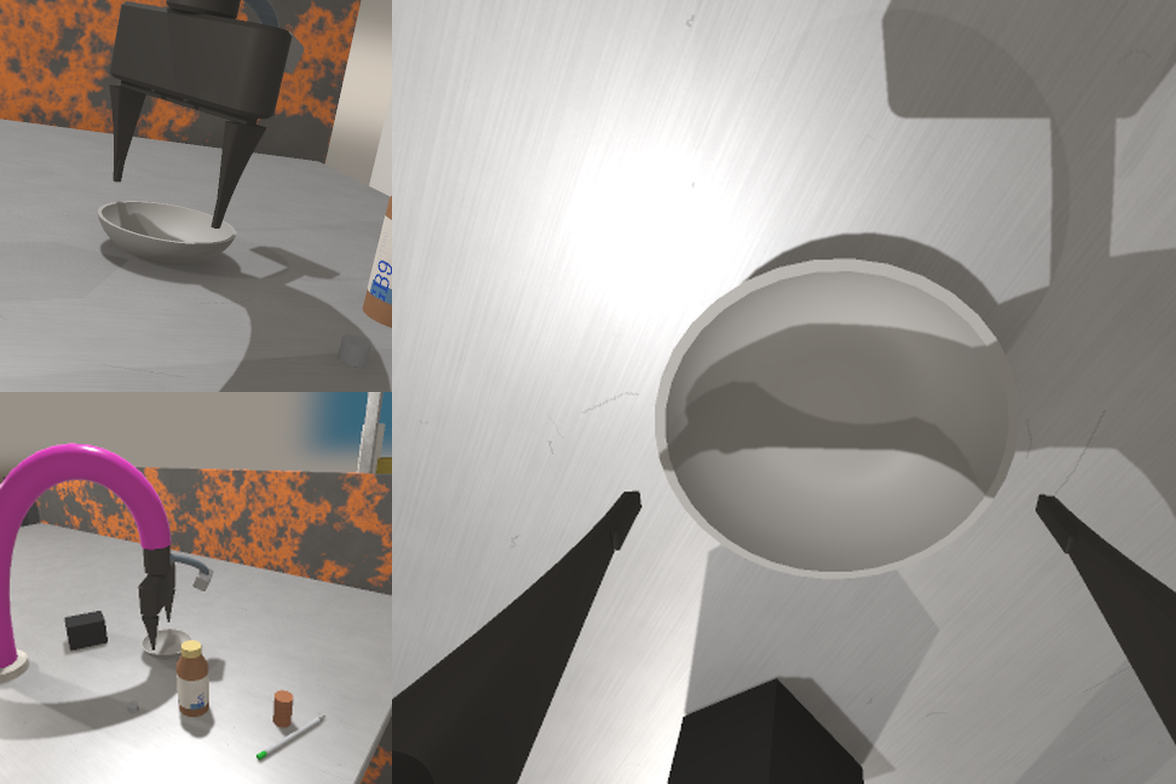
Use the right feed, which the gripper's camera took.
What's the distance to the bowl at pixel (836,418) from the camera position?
6.3 inches
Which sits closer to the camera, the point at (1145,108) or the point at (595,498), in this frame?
The point at (1145,108)
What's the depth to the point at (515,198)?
5.6 inches
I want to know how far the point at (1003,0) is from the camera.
4.6 inches
